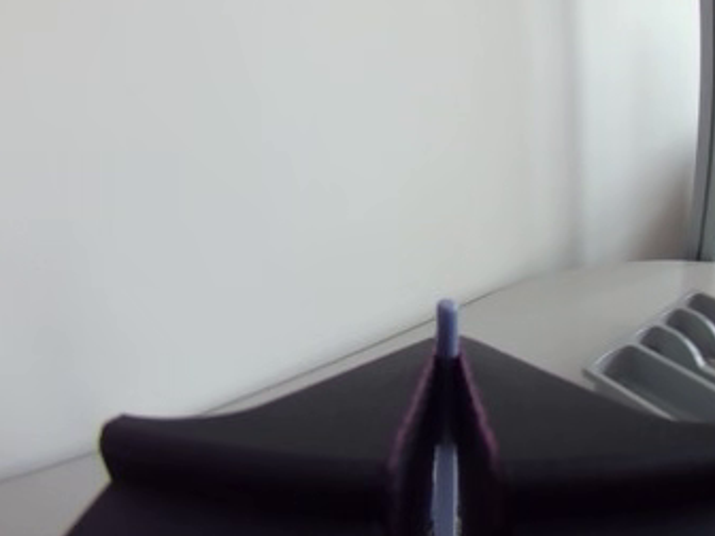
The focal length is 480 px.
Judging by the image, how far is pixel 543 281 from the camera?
2.760 ft

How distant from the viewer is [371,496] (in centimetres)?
4.0

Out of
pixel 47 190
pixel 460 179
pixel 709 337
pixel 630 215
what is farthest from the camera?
pixel 630 215

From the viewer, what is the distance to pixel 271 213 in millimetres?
621

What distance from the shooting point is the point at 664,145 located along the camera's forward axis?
39.57 inches

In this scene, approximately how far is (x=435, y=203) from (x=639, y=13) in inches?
26.59

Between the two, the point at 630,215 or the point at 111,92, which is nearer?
the point at 111,92

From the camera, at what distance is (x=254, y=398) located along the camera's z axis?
671mm

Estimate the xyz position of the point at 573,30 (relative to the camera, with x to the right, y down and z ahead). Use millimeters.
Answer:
(390, -442, 753)

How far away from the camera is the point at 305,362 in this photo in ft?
2.361

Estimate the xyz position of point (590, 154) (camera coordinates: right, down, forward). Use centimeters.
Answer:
(47.0, -23.0, 87.9)

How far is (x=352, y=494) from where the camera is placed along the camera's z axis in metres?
0.040

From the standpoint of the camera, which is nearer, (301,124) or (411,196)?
(301,124)

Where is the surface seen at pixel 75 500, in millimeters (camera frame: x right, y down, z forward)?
(-376, 301, 494)

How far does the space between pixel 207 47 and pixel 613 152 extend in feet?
2.747

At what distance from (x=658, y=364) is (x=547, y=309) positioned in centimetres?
26.8

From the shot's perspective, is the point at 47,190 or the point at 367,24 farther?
the point at 367,24

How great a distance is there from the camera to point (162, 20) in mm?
472

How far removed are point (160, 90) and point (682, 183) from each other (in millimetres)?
1277

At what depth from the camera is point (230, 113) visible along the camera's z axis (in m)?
0.554

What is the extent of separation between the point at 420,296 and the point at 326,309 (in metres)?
0.167

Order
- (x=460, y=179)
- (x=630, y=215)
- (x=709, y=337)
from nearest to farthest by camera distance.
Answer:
(x=709, y=337), (x=460, y=179), (x=630, y=215)

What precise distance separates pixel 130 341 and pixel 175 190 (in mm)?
205
